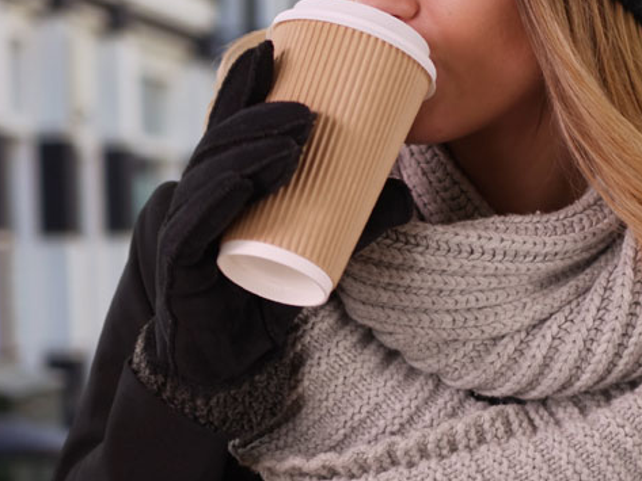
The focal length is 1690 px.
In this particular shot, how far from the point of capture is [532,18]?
1556 millimetres

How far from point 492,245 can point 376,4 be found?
26 centimetres

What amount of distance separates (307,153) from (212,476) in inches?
11.8

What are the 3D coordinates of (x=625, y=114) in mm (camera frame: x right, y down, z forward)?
(293, -122, 1613)

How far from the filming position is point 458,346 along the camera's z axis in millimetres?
1592

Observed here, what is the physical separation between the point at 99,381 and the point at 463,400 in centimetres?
35

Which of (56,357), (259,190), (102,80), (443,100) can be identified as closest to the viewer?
(259,190)

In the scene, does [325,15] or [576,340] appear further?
[576,340]

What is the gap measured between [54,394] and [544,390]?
363cm

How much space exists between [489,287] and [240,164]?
0.43 metres

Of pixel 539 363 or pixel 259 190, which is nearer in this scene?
pixel 259 190

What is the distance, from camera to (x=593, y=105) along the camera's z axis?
5.15 feet

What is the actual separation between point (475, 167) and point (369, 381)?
303mm

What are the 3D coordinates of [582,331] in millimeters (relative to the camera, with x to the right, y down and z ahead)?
(247, 86, 1582)

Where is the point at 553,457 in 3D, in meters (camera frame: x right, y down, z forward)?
(0.22, 0.20, 1.56)

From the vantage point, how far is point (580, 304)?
160 centimetres

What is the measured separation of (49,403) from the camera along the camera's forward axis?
4.98 meters

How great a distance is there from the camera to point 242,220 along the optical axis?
126cm

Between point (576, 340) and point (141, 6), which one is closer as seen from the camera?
point (576, 340)

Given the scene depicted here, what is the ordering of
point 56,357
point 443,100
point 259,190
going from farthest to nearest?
1. point 56,357
2. point 443,100
3. point 259,190

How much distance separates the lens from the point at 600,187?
1.58 metres

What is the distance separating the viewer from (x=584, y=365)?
158cm

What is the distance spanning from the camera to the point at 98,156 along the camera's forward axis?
875 cm
